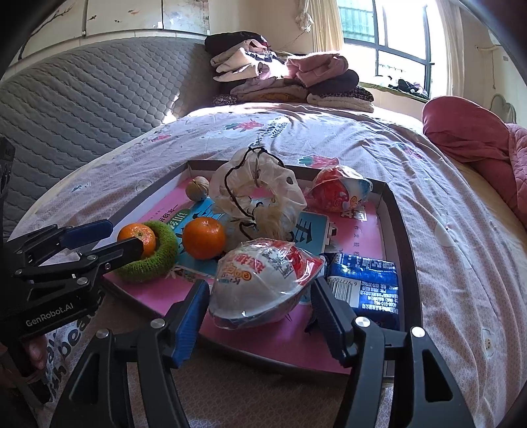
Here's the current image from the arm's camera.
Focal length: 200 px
Tell me the x, y and z of the blue packet as seen from the camera, in centimetres, with x right, y down, z forward.
6.6, 3.4, 11.5
Taking the camera as the origin, where is the snack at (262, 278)? Express it as x, y, z in centimetres along x right, y down, z forward.
0.1, 2.4, 9.8
